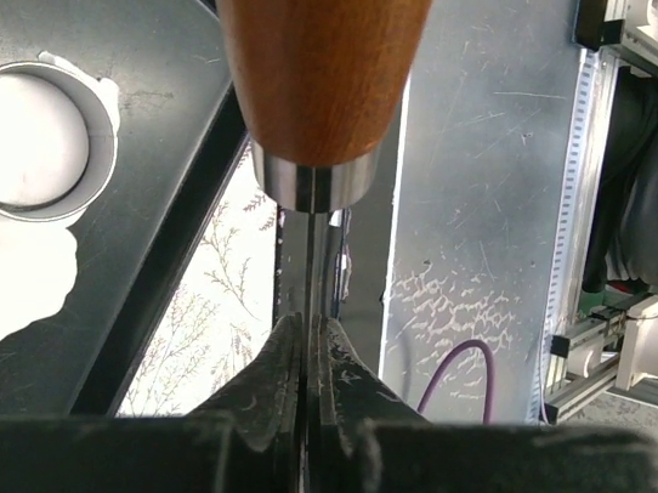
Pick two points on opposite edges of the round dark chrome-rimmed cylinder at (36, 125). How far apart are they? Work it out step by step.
Actual size ≈ 7.6 cm
Edges: (12, 217), (53, 65)
Apparent size = √((53 - 12)² + (217 - 65)²) = 157 px
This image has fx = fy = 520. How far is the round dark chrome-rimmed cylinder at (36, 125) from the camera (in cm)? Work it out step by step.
Depth = focal length × actual size / apparent size = 520 × 7.6 / 157 = 25.2 cm
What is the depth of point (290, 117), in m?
0.067
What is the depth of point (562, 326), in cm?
76.2
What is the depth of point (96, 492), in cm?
3.1
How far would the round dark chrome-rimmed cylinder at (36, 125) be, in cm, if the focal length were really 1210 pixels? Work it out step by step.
Depth = focal length × actual size / apparent size = 1210 × 7.6 / 157 = 58.6 cm
